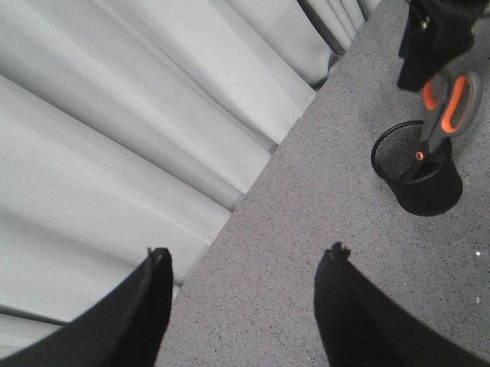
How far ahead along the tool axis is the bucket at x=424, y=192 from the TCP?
30.3 centimetres
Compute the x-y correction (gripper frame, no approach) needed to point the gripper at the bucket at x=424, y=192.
Right by 21.2 centimetres and down by 10.9 centimetres
